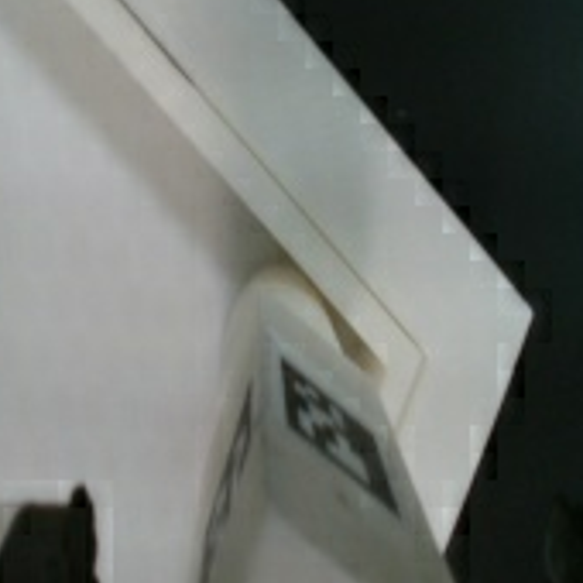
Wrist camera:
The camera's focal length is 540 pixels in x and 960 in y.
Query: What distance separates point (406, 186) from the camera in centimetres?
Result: approx. 13.5 cm
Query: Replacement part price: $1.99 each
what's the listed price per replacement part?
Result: The replacement part costs $1.99 each.
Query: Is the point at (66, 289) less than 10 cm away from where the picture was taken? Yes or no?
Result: no
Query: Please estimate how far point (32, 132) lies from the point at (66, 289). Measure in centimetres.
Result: approx. 2.6 cm
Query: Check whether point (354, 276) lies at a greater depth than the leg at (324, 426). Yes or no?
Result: yes
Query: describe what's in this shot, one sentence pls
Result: A blurry close-up shows a white piece with black and white printed markers near the corner of a white panel or frame, with a dark area beyond it.
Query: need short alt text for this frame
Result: Marked white part near white corner
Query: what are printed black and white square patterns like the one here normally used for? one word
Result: Tracking
